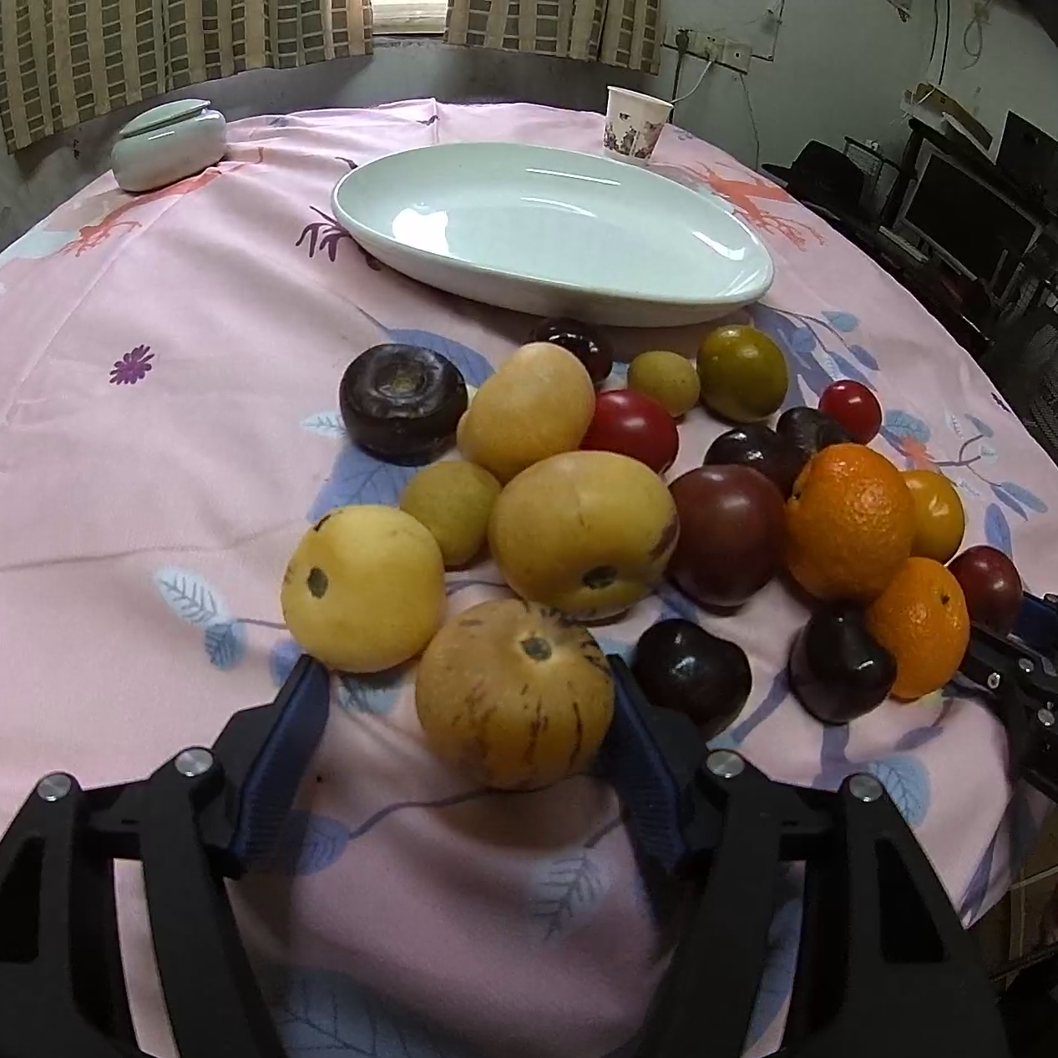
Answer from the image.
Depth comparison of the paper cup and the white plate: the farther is the paper cup.
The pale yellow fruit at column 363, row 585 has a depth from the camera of 4 in.
